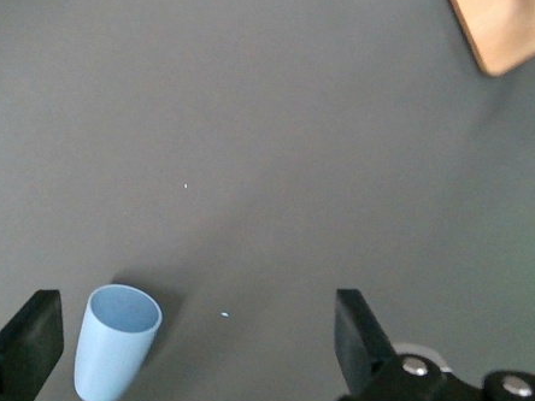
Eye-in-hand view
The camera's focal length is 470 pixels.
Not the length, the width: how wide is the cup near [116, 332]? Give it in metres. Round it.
Probably around 0.07 metres.
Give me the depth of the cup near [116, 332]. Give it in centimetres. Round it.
It's about 44 centimetres away.
